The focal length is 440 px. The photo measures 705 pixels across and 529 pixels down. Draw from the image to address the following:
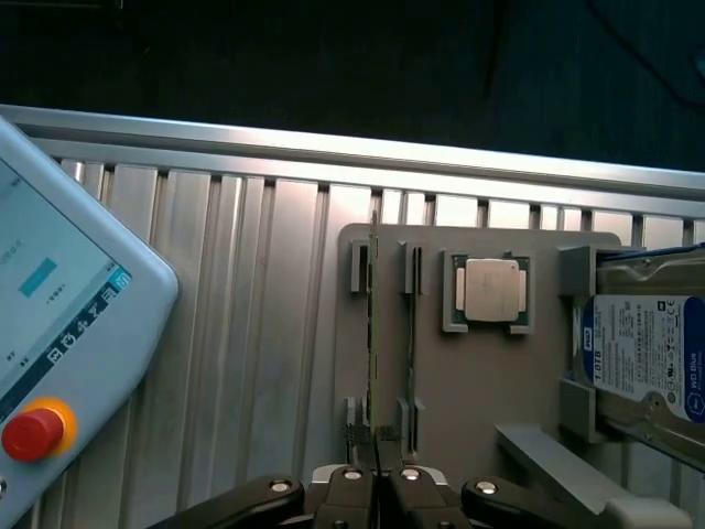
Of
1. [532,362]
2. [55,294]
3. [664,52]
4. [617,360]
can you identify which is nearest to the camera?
[617,360]

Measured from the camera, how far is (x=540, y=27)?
1257 millimetres

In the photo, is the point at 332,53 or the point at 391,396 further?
the point at 332,53

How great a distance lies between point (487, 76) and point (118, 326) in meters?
1.23

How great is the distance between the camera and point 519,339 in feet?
1.02

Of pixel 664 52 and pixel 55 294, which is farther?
pixel 664 52

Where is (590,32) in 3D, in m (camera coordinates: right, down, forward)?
(0.707, -0.701, 1.267)

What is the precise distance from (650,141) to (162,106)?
138.8 cm

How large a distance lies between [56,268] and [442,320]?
0.26 metres

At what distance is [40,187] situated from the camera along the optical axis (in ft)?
0.90

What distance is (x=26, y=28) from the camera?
3.886 ft

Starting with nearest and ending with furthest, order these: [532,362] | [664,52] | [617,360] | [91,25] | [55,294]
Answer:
1. [617,360]
2. [55,294]
3. [532,362]
4. [91,25]
5. [664,52]

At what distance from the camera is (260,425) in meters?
0.31

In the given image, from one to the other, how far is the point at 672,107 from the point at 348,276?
1.42 meters

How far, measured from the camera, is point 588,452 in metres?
0.31

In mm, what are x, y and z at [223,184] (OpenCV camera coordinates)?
(-95, -63, 320)

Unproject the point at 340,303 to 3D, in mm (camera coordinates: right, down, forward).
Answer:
(-8, 24, 313)

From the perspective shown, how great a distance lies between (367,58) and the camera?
3.992ft

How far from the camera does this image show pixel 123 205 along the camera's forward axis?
31.6cm

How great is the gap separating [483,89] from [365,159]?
1.06 m

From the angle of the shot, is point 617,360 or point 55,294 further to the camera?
point 55,294

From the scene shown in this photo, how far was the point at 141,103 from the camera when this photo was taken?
46.30 inches

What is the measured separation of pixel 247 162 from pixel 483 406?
24.6cm
